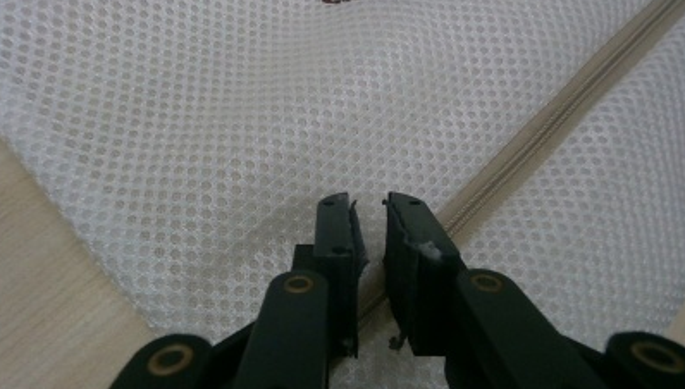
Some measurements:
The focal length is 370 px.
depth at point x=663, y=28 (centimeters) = 17
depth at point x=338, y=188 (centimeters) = 12
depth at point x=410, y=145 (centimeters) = 13
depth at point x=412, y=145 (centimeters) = 13
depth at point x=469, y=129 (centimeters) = 14
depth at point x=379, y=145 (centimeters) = 13
